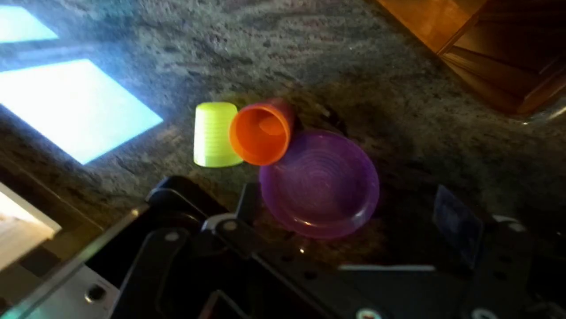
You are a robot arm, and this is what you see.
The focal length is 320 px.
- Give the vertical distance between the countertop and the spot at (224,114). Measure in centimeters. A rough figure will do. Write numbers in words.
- four centimetres
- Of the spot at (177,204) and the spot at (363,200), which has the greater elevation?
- the spot at (177,204)
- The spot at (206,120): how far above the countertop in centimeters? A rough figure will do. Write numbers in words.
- six centimetres
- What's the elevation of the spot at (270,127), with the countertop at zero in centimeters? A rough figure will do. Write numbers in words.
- two centimetres
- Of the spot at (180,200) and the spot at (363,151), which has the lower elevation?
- the spot at (363,151)
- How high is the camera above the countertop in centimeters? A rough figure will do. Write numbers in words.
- forty-six centimetres
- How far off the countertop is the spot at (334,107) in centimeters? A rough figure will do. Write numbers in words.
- zero centimetres
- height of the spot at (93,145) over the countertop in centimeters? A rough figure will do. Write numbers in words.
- zero centimetres
